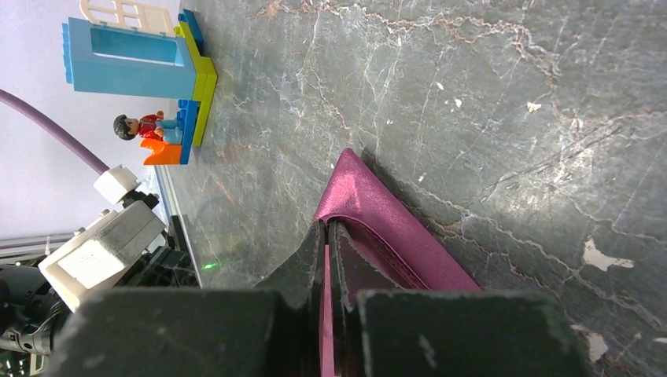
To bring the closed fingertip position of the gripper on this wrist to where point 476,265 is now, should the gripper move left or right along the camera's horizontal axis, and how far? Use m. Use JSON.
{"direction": "right", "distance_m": 0.053}

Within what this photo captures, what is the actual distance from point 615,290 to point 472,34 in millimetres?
89

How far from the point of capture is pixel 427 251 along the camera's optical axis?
132mm

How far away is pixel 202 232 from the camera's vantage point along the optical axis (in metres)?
0.408

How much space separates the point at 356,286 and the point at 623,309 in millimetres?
71

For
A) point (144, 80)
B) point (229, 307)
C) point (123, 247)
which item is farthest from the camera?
point (144, 80)

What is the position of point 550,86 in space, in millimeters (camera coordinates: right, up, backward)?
(64, 30, -98)

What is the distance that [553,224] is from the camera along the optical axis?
100 millimetres

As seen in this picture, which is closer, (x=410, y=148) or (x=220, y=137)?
(x=410, y=148)

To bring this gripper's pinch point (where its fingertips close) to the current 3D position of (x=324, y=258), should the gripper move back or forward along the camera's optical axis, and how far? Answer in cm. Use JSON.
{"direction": "back", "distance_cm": 4.8}

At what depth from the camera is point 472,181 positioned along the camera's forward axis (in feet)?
0.395

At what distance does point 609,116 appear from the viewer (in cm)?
8.8

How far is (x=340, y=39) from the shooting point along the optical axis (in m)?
0.175

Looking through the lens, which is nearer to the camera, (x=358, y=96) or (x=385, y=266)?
(x=385, y=266)

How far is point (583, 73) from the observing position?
0.301 ft

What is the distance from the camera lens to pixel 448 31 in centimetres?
12.4

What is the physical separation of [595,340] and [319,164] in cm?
14.2

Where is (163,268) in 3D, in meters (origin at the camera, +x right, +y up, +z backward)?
(-0.123, -0.058, -0.248)

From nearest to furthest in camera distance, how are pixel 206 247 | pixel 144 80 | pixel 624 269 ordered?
pixel 624 269 → pixel 144 80 → pixel 206 247

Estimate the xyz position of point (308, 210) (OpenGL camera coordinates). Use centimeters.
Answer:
(-1.4, -1.3, -21.0)

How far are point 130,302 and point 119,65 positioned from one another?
0.319 metres

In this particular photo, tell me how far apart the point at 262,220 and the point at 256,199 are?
1.9 cm

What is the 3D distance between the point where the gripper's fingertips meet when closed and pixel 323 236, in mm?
26

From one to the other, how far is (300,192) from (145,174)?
0.595 meters

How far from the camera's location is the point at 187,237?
1.556 ft

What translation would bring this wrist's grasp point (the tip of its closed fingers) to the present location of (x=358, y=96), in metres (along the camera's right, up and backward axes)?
(0.015, 0.063, -0.017)

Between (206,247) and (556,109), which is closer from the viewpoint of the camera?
(556,109)
